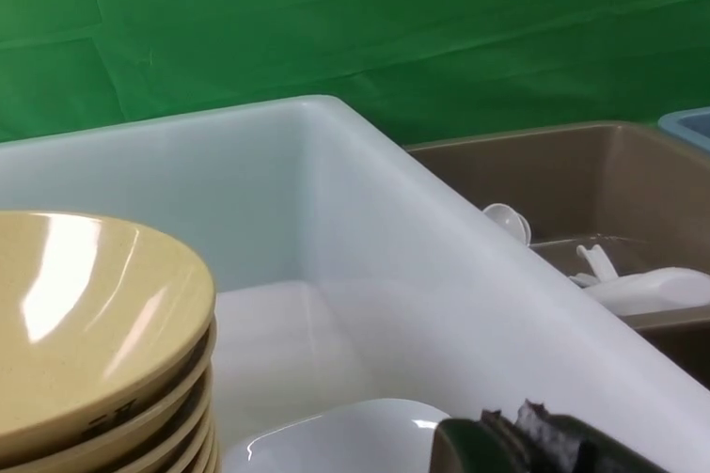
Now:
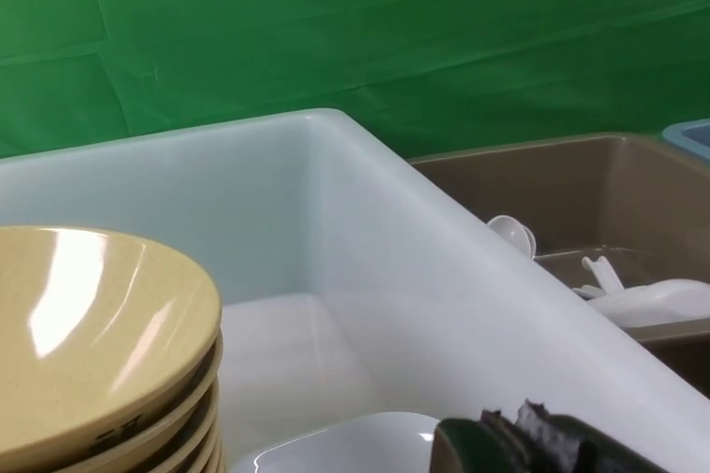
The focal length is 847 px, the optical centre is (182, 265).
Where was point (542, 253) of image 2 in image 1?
[537, 241]
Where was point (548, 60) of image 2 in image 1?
[545, 48]
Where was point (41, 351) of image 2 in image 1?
[34, 336]
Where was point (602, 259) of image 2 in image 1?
[596, 247]
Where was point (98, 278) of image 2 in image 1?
[91, 264]
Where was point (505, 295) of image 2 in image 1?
[501, 282]
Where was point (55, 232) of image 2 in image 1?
[48, 217]
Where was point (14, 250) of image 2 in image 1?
[7, 235]
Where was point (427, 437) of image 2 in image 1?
[423, 428]
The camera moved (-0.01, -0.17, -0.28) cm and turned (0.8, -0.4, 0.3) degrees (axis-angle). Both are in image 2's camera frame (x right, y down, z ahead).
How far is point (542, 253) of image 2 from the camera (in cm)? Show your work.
Match in image 1: (537, 241)
Lens distortion: small
Corrected for the turn = (537, 241) rotated by (-0.8, 0.4, -0.3) degrees = (544, 251)
Shift in x = 544 - 542 = 2 px, too small to triangulate
Estimated depth ≈ 71.8 cm
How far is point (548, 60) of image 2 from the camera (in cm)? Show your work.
Match in image 1: (545, 48)
Lens distortion: small
Corrected for the turn = (545, 48) rotated by (-0.8, 0.4, -0.3) degrees = (550, 58)
Shift in x = 550 - 548 = 2 px, too small to triangulate
Estimated depth ≈ 68.9 cm
